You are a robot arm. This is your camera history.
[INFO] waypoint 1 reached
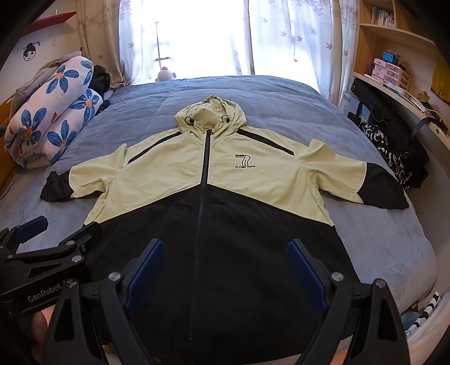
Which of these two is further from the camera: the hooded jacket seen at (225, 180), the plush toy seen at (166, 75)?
plush toy

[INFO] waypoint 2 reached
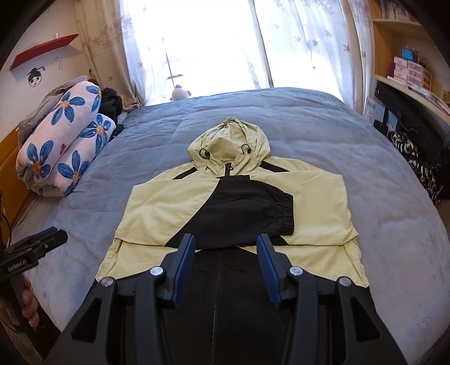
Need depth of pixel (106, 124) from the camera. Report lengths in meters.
0.819

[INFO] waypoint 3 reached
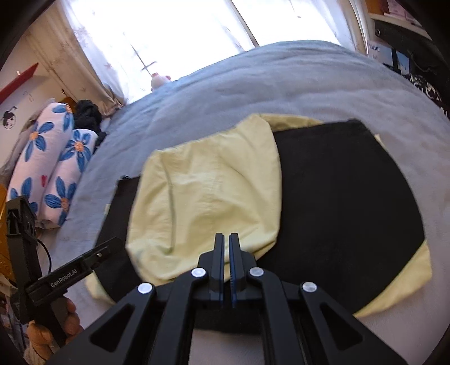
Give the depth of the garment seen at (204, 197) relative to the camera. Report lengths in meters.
0.226

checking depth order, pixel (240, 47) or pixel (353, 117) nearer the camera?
pixel (353, 117)

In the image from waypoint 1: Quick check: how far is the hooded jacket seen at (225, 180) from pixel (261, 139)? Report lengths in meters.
0.206

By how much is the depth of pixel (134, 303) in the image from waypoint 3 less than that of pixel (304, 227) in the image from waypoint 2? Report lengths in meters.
0.262

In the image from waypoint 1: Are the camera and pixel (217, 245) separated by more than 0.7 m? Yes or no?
No.

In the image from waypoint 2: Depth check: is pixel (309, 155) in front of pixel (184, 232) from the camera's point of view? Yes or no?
No.

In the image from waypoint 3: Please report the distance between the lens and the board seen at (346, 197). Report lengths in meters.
0.163

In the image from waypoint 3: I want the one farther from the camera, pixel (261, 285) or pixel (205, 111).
pixel (205, 111)

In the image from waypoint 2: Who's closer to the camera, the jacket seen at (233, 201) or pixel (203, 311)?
pixel (203, 311)

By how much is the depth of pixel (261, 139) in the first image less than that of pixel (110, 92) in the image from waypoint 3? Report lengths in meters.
0.445

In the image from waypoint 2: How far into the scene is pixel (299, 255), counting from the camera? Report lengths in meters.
0.275

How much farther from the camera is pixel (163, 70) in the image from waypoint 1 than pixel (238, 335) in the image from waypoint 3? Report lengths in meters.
0.996

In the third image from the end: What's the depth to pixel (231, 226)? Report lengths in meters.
0.306

